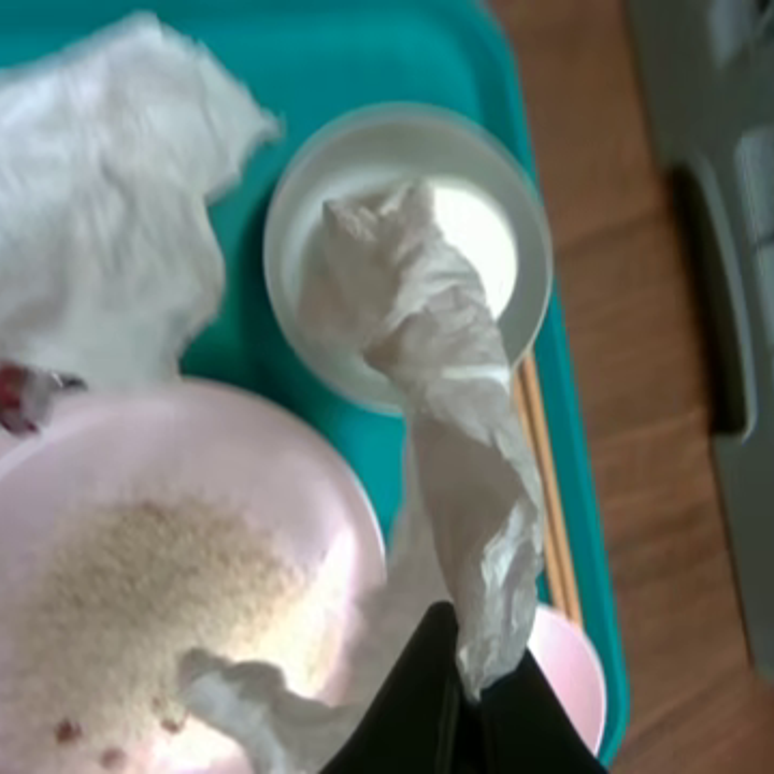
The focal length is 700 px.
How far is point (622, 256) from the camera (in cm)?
37.5
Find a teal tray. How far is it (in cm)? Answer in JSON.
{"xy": [325, 54], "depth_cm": 30.6}
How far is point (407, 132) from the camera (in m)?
0.276
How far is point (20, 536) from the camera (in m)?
0.261
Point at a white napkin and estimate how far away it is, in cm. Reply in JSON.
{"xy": [16, 248], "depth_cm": 23.3}
